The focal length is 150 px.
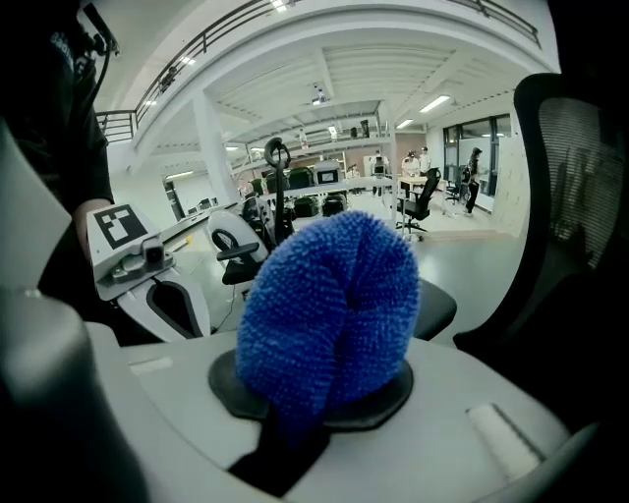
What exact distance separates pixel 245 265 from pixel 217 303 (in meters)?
0.784

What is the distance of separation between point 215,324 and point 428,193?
2.949 m

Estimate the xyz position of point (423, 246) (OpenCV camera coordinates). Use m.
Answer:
(1.443, 0.001, 1.727)

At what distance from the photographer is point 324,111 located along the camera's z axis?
1.317 metres

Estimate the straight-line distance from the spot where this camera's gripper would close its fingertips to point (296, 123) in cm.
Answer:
223.2

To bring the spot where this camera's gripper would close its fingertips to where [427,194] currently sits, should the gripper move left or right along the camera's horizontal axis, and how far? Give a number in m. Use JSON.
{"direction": "right", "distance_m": 1.616}

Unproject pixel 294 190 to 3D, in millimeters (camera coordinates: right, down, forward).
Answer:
(-252, -697, 1778)

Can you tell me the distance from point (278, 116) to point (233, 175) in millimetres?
980

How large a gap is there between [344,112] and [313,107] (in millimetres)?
496

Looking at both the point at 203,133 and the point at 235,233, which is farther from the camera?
the point at 203,133

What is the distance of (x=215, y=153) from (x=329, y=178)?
4.834 feet

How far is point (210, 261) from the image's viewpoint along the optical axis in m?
2.230

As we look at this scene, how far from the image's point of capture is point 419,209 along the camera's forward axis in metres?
1.966

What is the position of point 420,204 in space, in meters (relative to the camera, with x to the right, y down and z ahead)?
(1.596, -0.624, 1.937)

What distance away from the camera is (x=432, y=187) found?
170.0 centimetres

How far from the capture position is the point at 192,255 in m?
2.656

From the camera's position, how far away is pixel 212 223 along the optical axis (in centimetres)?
73.7

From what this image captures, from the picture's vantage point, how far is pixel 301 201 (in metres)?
2.002

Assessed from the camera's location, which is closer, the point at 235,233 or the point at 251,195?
the point at 235,233

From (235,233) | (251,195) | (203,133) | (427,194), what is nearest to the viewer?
(235,233)

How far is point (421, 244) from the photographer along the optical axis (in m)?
1.785

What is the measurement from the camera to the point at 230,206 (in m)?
1.510

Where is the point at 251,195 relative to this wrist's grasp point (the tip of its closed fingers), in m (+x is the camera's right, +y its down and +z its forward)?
(-0.462, -0.431, 0.915)

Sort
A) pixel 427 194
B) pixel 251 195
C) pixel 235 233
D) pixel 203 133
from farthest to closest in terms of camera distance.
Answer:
pixel 427 194 > pixel 203 133 > pixel 251 195 > pixel 235 233

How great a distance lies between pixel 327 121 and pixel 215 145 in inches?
59.40
